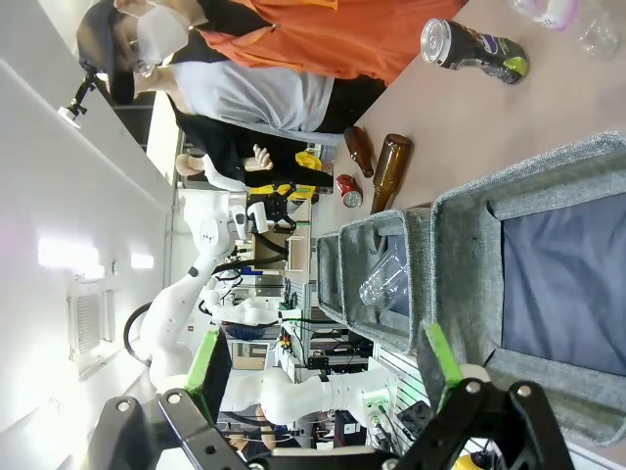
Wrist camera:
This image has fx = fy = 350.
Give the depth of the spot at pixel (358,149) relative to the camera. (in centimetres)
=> 87.4
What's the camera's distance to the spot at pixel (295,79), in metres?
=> 1.087
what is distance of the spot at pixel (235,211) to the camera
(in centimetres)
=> 90.5
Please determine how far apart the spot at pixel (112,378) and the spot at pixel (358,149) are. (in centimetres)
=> 348.3
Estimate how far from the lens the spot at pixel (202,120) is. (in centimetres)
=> 117.7
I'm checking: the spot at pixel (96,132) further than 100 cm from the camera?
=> Yep.
